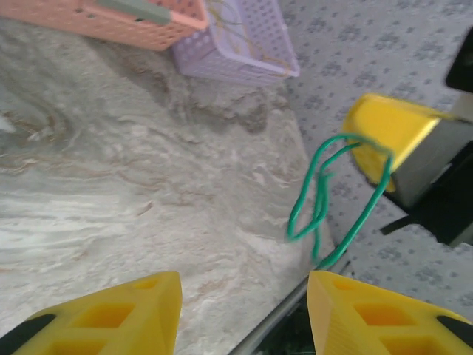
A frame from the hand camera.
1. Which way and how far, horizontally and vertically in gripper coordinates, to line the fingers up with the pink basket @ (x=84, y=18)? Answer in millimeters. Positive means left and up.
(+154, +91)
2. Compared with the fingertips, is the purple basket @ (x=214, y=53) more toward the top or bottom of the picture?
Top.
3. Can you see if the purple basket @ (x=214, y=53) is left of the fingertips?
Yep.
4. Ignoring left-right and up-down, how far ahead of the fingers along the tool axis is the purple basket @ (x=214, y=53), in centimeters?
33.3
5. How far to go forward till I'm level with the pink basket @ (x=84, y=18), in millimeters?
244
